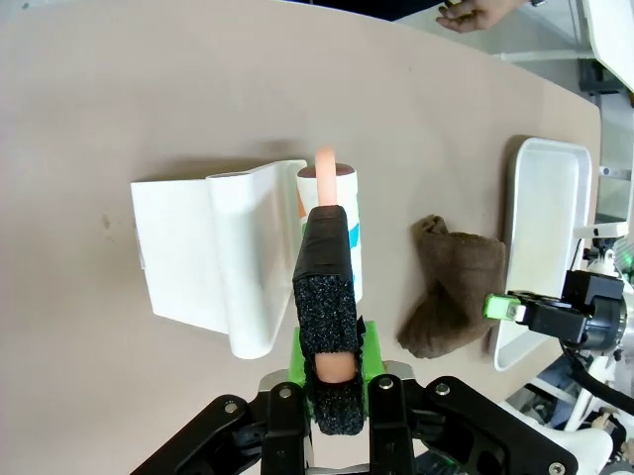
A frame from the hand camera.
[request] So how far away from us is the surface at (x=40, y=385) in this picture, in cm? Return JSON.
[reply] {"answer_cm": 21.8}
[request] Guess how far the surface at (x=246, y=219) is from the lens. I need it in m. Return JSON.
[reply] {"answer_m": 0.183}
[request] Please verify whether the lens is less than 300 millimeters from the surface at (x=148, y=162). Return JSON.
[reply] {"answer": true}
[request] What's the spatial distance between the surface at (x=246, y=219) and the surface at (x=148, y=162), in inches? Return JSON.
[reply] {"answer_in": 4.3}
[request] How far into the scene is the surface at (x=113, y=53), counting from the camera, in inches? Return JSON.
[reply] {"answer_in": 7.6}
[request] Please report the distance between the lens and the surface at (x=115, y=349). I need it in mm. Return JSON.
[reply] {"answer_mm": 249}
